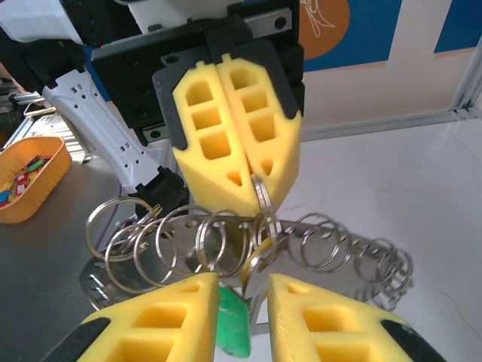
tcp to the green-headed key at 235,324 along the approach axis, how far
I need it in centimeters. It's 0.9 cm.
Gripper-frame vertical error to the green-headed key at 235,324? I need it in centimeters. You'd move 3.0 cm down.
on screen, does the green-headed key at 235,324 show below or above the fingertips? The green-headed key at 235,324 appears below the fingertips in the shot.
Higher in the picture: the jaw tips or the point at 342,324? The jaw tips are higher in the picture.
